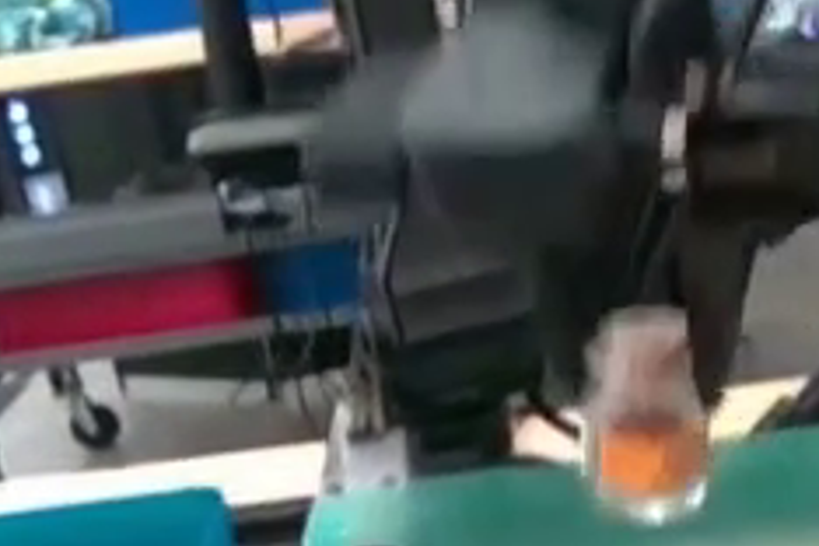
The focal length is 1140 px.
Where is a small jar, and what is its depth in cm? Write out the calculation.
Pixel: (645, 407)
Edges: (586, 416), (705, 416)
Size in the image = 705 - 586 = 119 px
Real size ~ 3.6 cm
Depth = focal length * real size / size in the image = 1140 * 3.6 / 119 = 34.5 cm
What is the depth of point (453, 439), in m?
0.56
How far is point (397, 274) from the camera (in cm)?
49.4
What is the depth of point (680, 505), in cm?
35.9
